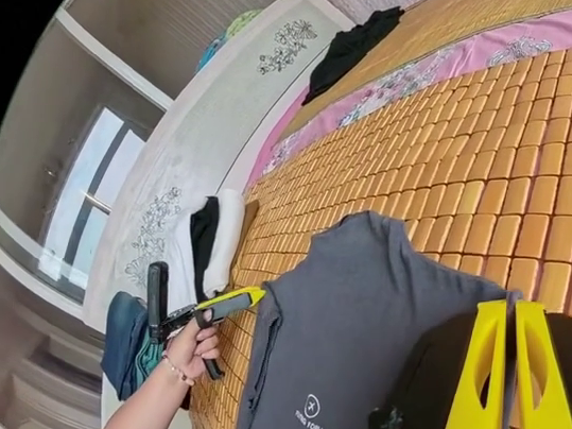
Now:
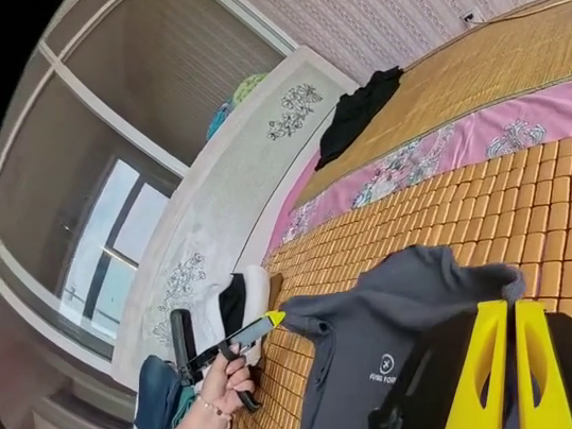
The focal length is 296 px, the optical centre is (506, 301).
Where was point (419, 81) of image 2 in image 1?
[421, 17]
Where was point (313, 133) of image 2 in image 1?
[304, 68]
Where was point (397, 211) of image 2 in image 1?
[386, 121]
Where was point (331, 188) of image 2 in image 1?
[318, 116]
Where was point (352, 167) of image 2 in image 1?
[342, 94]
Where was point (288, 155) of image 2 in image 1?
[276, 89]
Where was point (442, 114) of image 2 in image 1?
[442, 39]
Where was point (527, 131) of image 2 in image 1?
[533, 44]
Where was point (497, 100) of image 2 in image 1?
[502, 23]
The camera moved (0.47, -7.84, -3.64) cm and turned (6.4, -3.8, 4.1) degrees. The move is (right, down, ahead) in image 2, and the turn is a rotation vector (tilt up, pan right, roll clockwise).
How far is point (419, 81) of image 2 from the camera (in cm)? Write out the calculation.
Same point in image 1: (421, 17)
Lens distortion: too large to triangulate
Depth by eye ~ 89.9 cm
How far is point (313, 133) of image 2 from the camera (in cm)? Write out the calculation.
Same point in image 1: (304, 68)
Lens distortion: too large to triangulate
Depth by eye ~ 118.0 cm
